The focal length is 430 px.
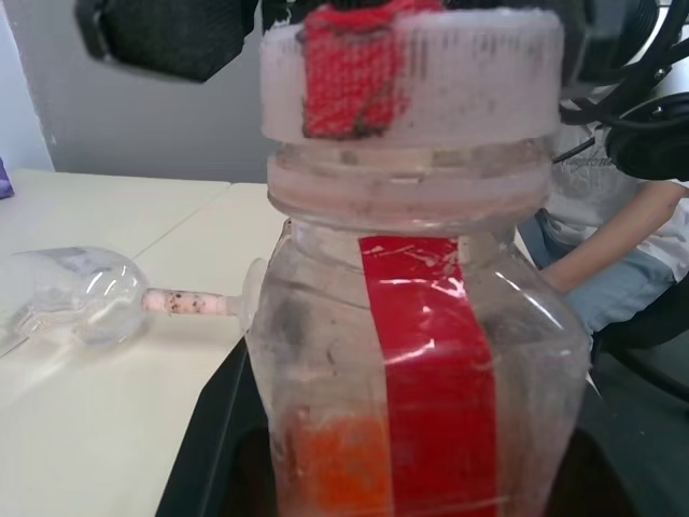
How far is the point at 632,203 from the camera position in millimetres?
777

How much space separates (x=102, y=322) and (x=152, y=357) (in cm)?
4.0

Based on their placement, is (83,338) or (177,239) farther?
(177,239)

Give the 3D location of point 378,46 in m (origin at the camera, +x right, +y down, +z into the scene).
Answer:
(0.005, -0.033, 0.067)

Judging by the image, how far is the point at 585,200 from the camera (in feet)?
2.871

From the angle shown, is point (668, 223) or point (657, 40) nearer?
point (657, 40)

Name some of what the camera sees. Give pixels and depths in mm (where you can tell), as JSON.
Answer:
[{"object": "seated person", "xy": [604, 247], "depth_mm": 786}, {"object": "wine glass", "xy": [80, 306]}]

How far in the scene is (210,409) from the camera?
0.064 m

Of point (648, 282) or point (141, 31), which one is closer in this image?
point (141, 31)

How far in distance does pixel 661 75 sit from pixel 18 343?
1.461 feet

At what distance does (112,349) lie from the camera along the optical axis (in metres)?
0.299

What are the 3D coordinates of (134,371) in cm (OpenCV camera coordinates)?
(-14.1, 7.5, 28.2)

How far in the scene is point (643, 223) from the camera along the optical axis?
762mm

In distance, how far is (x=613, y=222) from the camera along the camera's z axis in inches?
31.05

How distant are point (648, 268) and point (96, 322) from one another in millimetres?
904

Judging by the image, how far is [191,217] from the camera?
20.80 inches

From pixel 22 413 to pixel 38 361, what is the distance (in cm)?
4.7

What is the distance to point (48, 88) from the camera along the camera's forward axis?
2.426ft
